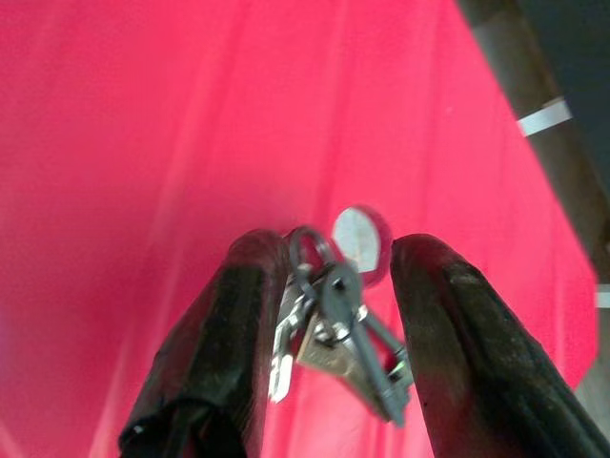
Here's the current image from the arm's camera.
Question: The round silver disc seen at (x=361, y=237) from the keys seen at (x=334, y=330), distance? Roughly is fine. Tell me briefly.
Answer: About 0.04 m apart.

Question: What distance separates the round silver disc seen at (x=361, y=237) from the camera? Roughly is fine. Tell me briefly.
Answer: Estimated at 0.14 m.

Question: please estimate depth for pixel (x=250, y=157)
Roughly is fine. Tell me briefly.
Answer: 0.13 m.

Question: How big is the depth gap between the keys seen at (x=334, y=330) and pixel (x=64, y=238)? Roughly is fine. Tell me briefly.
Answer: About 0.02 m.

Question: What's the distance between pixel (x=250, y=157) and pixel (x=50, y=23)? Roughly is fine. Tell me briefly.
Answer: They're about 0.07 m apart.

